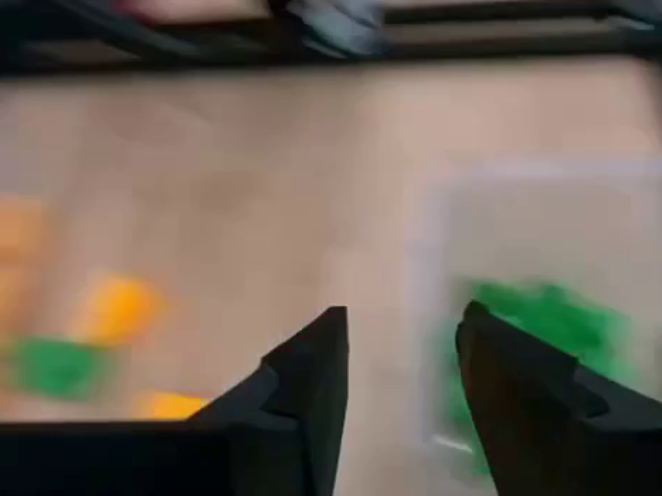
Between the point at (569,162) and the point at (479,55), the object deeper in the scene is the point at (479,55).
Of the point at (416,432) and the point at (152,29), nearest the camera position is the point at (416,432).
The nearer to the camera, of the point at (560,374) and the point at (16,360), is the point at (560,374).
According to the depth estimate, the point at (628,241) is 354 mm from the camera.
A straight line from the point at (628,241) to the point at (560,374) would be 350 mm long.
